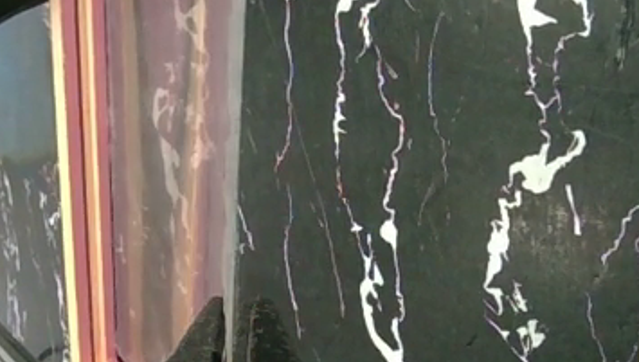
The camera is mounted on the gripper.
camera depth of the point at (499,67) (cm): 18.6
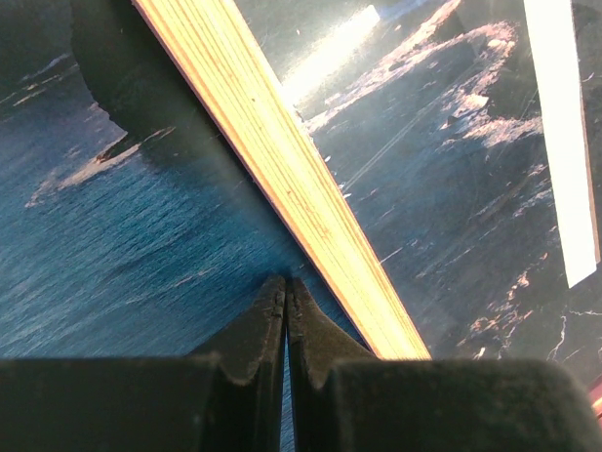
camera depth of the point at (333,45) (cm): 12.0
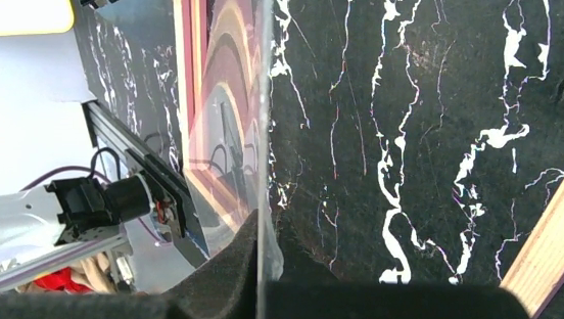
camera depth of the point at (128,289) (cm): 115.7
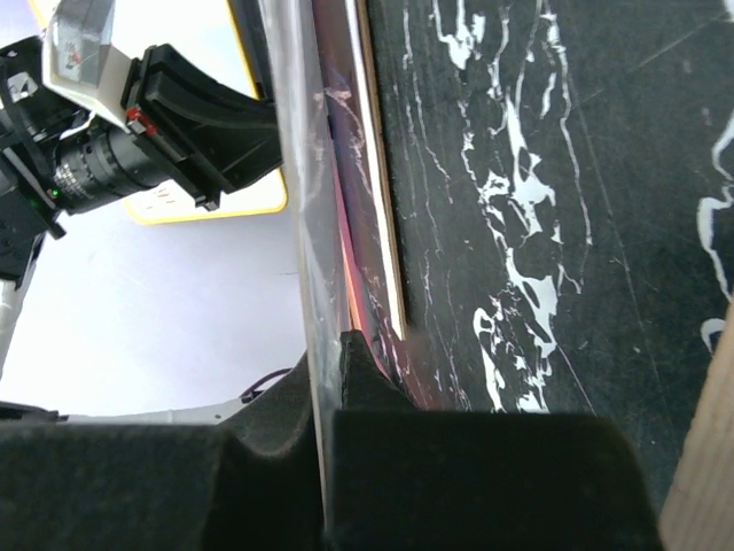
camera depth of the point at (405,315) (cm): 32.2
